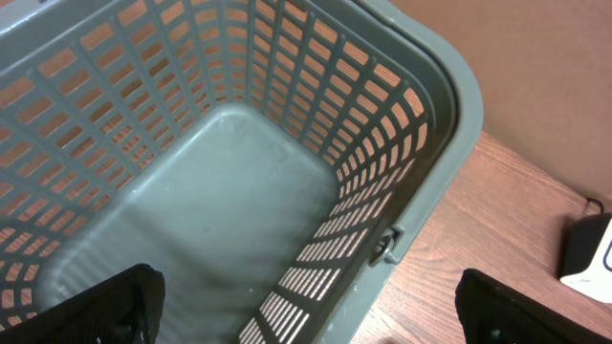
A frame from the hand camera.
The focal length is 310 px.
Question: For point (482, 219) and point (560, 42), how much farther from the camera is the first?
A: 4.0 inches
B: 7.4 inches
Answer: A

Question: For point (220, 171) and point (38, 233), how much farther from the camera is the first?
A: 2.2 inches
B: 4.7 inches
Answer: B

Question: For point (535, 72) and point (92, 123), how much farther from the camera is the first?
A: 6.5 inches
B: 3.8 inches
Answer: A

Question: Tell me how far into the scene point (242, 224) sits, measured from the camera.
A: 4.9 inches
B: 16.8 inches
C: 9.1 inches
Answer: B

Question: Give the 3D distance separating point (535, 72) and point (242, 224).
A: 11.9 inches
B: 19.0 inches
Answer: B

